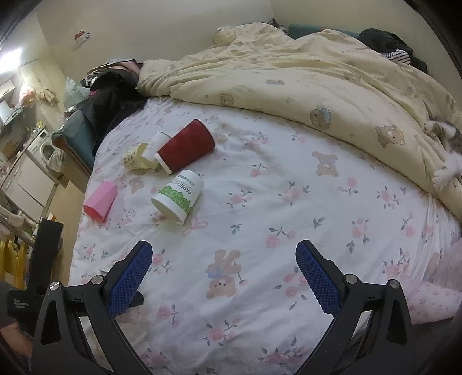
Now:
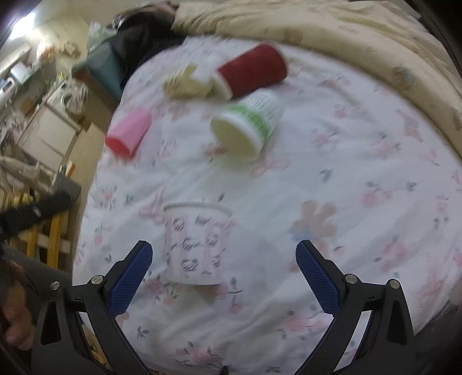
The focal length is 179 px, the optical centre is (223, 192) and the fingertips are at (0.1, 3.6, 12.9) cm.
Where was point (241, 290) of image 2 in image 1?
[178, 312]
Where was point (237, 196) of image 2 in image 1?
[173, 250]
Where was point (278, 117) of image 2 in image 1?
[198, 190]
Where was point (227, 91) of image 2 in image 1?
[166, 169]
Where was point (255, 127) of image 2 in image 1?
[178, 202]
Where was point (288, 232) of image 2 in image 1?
[205, 272]
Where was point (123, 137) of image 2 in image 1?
[97, 206]
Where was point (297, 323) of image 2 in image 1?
[217, 333]
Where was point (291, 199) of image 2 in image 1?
[208, 250]
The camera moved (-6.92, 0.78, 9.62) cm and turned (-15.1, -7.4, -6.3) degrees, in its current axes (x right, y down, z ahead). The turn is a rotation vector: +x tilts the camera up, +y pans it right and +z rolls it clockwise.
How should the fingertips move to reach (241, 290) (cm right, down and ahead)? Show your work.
Match in image 1: (178, 312)
Lens distortion: too large to triangulate
Estimated depth ≈ 15.9 cm
Right of the camera ≈ 1.8 cm
Down from the camera ≈ 9.9 cm
From the fingertips = (right, down, depth) − fingertips = (1.8, 9.9, 15.9) − (0.1, 3.6, 12.9) = (1.7, 6.3, 3.0) cm
Between the fingers? no
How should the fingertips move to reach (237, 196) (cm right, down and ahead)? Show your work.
Match in image 1: (173, 250)
Lens distortion: too large to triangulate
Estimated depth ≈ 20.9 cm
Right of the camera = (x − centre x) × depth / focal length = (237 − 223) × 20.9 / 179 = 1.6 cm
Down from the camera = (y − centre y) × depth / focal length = (196 − 192) × 20.9 / 179 = 0.5 cm
From the fingertips = (right, down, depth) − fingertips = (1.6, 0.5, 20.9) − (0.1, 3.6, 12.9) = (1.5, -3.1, 8.0) cm
Between the fingers? no
